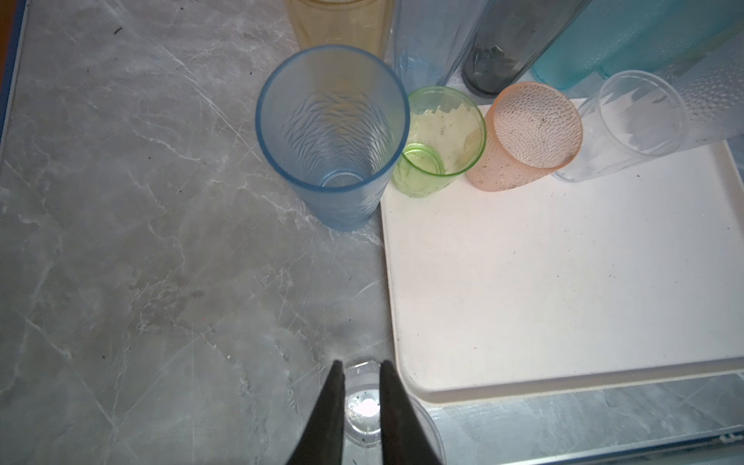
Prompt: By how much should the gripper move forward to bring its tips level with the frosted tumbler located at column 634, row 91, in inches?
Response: 7.6 inches

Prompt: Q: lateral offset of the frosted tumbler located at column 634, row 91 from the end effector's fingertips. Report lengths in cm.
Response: 24.3 centimetres right

